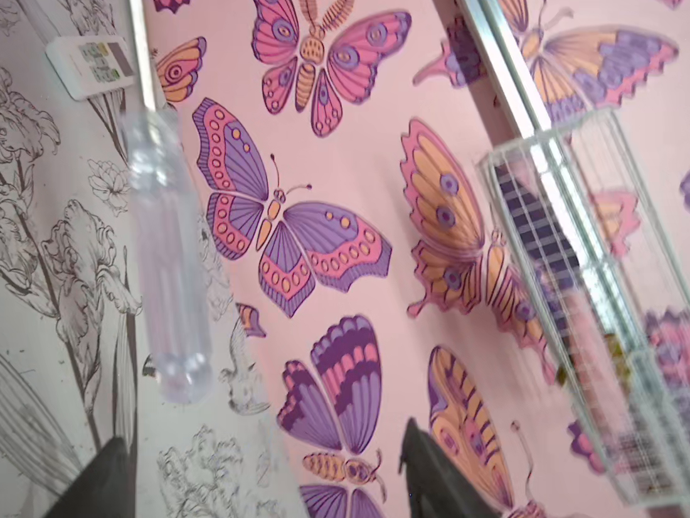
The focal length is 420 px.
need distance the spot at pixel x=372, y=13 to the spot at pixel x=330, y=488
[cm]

58.0

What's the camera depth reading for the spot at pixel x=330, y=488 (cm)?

59.9

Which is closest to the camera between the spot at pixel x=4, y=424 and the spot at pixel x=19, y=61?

spot at pixel x=4, y=424

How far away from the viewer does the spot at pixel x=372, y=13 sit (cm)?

52.6

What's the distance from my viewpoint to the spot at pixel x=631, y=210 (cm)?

50.8

